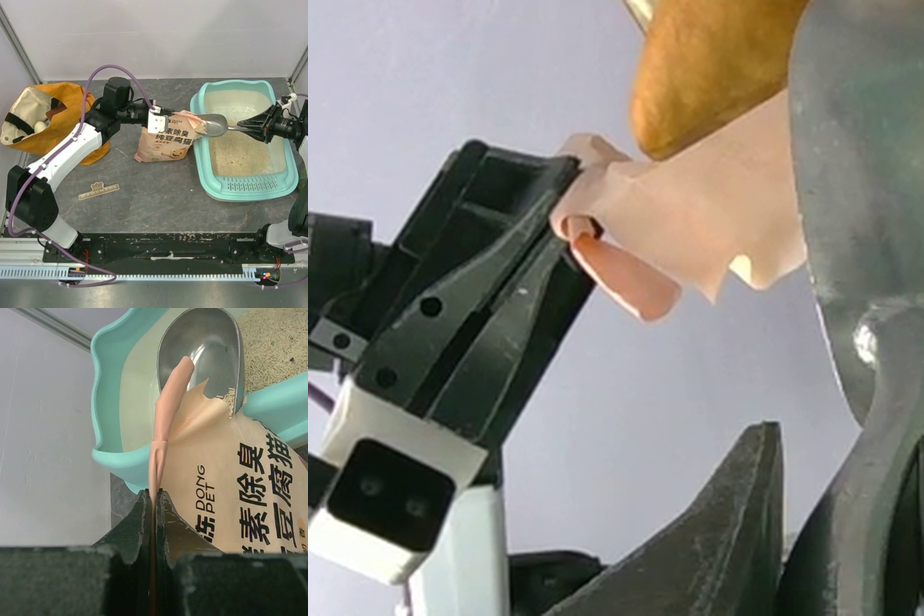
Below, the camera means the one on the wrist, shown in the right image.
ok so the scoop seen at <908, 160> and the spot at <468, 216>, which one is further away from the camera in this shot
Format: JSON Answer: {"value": "spot at <468, 216>"}
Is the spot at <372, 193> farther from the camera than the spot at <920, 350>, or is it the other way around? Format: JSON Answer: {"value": "spot at <372, 193>"}
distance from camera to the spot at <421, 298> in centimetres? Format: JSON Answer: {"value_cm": 39.1}
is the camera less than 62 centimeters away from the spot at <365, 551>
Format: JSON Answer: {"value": true}
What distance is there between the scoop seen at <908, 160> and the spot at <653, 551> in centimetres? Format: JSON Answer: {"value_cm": 9.3}
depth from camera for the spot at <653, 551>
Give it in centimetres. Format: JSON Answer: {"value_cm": 9.8}
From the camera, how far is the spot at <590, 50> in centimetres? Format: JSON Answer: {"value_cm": 95.4}
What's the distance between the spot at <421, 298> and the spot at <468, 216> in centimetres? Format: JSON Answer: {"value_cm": 3.4}
